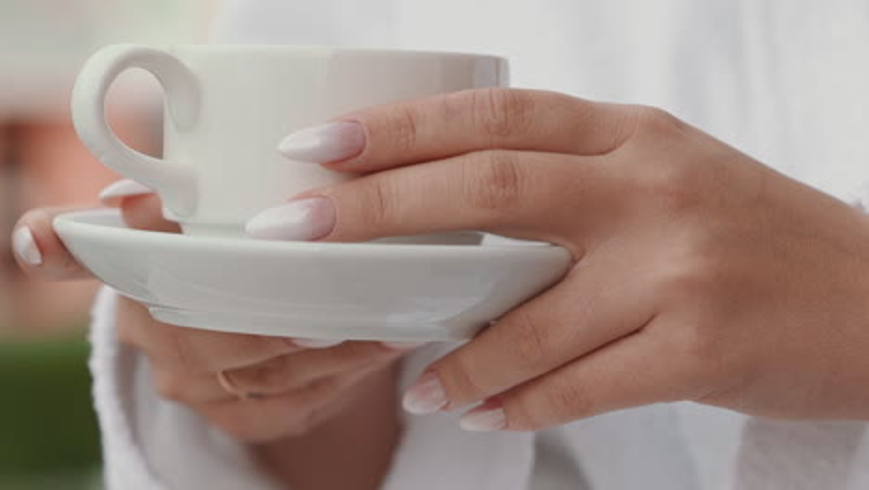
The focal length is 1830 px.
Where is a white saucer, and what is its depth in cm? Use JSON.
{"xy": [311, 281], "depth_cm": 48.2}
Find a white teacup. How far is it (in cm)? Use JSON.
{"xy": [251, 116], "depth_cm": 55.0}
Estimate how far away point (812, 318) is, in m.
0.548
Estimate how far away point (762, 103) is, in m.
0.789
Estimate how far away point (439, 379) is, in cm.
55.6
